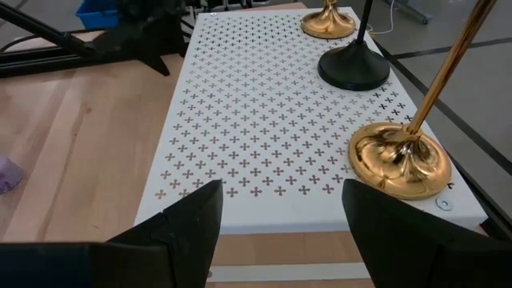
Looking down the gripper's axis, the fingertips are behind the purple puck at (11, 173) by 21.1 cm.
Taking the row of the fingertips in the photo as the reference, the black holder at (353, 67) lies above it.
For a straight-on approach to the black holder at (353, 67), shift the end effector 7.8 cm to the right and 3.9 cm up.
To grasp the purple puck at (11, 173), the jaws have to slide left.
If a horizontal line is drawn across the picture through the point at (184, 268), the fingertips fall above it.
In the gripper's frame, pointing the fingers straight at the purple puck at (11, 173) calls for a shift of 34.0 cm to the left and 9.9 cm down.
